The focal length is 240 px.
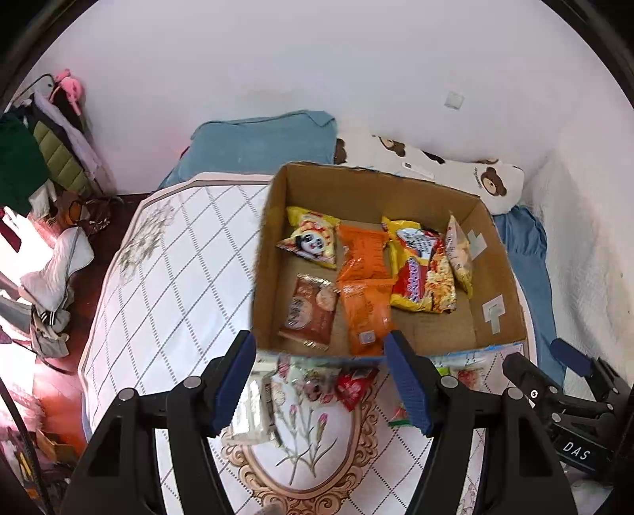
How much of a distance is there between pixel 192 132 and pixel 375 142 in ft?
3.144

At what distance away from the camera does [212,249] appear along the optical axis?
35.2cm

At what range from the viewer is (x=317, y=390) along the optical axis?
0.921ft

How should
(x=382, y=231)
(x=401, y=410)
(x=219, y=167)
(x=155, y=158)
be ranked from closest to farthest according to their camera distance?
(x=401, y=410)
(x=382, y=231)
(x=219, y=167)
(x=155, y=158)

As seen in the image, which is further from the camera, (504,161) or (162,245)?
(504,161)

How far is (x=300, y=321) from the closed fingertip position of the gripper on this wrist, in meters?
0.171

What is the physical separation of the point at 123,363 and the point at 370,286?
386 millimetres

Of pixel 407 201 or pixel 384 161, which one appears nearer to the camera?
pixel 407 201

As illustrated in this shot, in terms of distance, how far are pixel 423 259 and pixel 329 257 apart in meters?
0.138

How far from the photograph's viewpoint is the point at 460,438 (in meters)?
0.048

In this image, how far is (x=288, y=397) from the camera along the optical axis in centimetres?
27.8

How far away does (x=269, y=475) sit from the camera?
23.1 cm

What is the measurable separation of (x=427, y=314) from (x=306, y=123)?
3.150 ft

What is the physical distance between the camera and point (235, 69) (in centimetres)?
75.4

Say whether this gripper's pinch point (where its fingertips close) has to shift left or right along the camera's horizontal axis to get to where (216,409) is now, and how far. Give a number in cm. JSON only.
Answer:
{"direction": "left", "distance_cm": 3.2}

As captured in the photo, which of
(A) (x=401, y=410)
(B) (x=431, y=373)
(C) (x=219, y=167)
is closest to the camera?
(B) (x=431, y=373)

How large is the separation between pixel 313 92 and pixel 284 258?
91.7 centimetres

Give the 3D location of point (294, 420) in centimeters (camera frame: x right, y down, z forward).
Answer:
(-3.1, 19.2, 26.6)

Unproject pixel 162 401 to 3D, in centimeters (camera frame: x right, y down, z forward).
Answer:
(-5.5, 4.6, 6.3)

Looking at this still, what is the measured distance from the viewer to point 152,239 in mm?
366

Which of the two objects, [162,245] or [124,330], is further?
[162,245]

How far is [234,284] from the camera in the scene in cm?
33.1

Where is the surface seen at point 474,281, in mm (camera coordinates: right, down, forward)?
(258, 19, 344)

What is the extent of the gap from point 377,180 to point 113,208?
6.816ft

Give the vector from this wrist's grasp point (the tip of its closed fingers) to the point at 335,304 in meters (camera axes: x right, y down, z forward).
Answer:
(0.023, 0.011, 0.190)

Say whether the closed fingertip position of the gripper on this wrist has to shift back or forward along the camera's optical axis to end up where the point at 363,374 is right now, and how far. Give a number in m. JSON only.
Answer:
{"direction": "forward", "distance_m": 0.143}

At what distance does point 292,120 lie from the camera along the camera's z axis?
942 mm
